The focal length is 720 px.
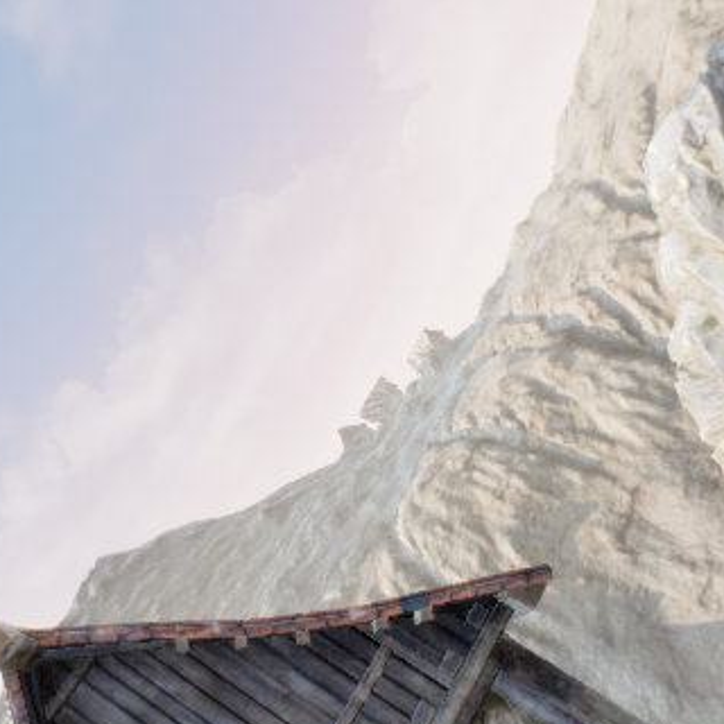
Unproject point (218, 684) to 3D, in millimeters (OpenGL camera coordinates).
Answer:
(-1054, -2359, -4976)

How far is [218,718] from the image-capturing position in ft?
16.0

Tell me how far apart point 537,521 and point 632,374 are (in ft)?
28.0

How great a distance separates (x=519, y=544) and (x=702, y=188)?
17855 mm

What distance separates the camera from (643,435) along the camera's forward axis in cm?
3449

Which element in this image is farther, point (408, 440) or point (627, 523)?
point (408, 440)

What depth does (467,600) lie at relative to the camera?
536cm

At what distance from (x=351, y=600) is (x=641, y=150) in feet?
113

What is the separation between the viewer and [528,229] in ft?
239

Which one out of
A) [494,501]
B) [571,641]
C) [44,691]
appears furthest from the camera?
[494,501]

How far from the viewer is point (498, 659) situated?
17.8ft

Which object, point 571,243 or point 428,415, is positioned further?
point 428,415

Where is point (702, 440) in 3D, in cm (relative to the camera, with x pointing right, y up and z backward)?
(1410, -352, -3182)

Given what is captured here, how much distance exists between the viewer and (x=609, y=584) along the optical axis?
3119 cm

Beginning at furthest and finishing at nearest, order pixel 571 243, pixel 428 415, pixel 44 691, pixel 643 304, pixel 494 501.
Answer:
pixel 428 415 → pixel 571 243 → pixel 494 501 → pixel 643 304 → pixel 44 691

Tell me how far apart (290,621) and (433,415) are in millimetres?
61603

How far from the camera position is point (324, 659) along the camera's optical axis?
5136 millimetres

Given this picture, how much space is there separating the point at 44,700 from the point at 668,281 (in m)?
34.7

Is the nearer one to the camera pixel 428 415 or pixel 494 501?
pixel 494 501

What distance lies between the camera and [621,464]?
34.9m

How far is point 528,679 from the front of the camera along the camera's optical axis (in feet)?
17.7

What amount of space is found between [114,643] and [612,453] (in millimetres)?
33779

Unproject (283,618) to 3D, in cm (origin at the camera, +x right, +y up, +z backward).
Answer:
(-58, -186, -501)
